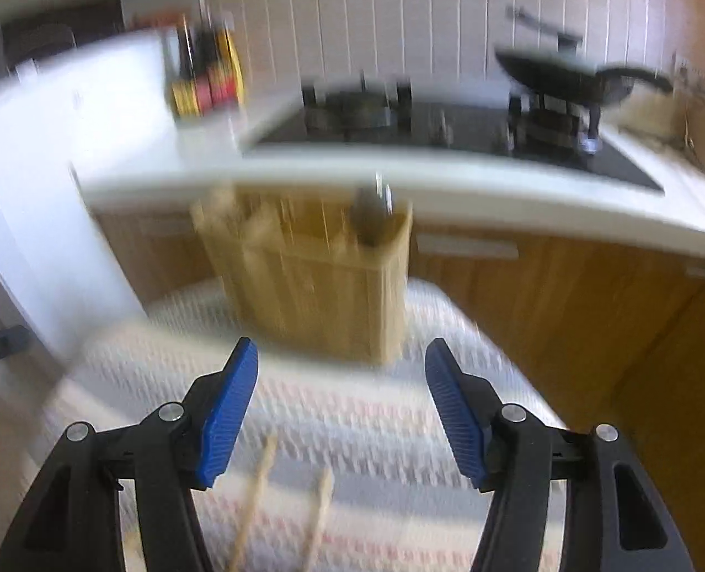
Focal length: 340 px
1. is the surface at x=510, y=382 behind the surface at x=586, y=189 depth-wise
A. No
B. Yes
A
2. Which of the surface at x=280, y=360 or the surface at x=532, y=107 is the shorter distance from the camera?
A. the surface at x=532, y=107
B. the surface at x=280, y=360
B
3. i need the depth for the surface at x=560, y=213
A. 0.203 m
B. 0.642 m
C. 0.361 m
C
4. Can you tell me which is farther away, the surface at x=164, y=195 or the surface at x=485, y=471?
A. the surface at x=485, y=471
B. the surface at x=164, y=195
B
